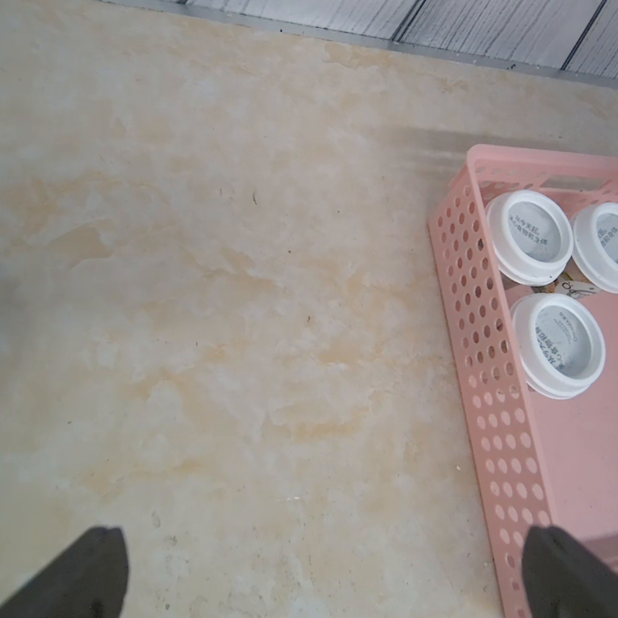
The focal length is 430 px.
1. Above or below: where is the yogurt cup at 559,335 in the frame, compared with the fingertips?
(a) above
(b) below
(a)
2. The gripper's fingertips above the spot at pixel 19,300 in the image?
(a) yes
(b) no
(b)
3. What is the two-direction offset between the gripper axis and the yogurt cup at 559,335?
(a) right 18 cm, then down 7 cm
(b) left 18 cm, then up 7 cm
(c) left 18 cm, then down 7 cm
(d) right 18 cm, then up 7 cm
(a)
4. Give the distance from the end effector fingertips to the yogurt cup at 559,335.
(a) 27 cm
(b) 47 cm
(a)
